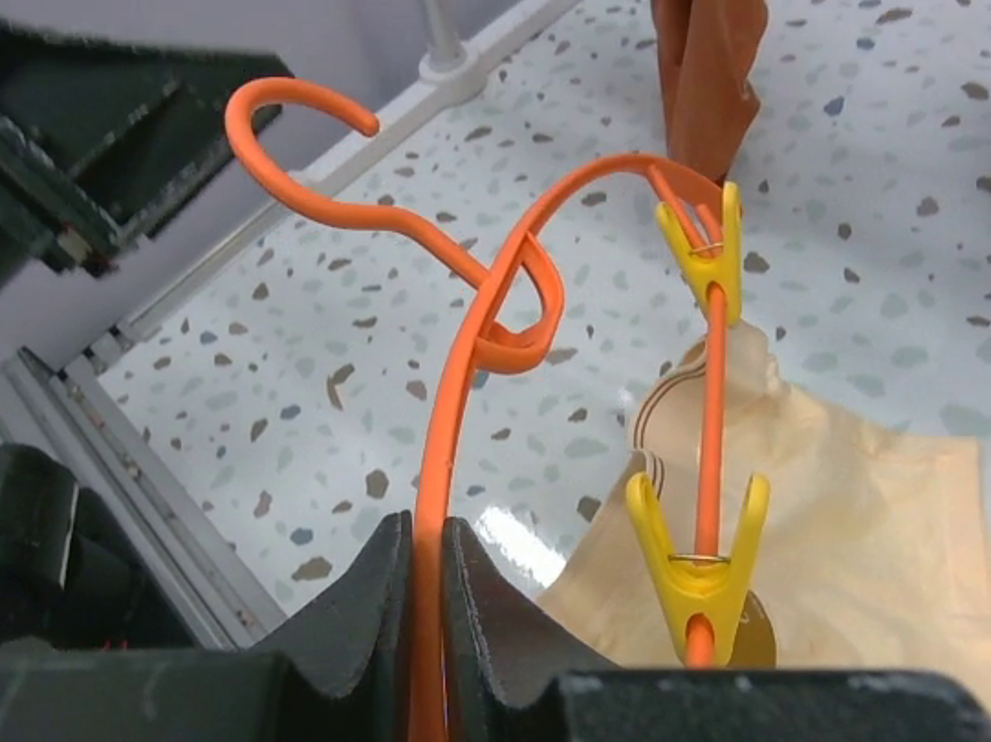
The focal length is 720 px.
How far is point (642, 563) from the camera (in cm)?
38.0
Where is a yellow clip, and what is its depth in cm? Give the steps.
Location: (702, 270)
Edges: (675, 254), (740, 254)
Apparent span = 740 - 675 = 65 px
True span ≈ 2.6 cm
Distance from the camera = focal length * true span / apparent span = 720 * 2.6 / 65 = 28.8 cm
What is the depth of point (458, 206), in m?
0.573
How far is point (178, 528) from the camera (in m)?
0.489
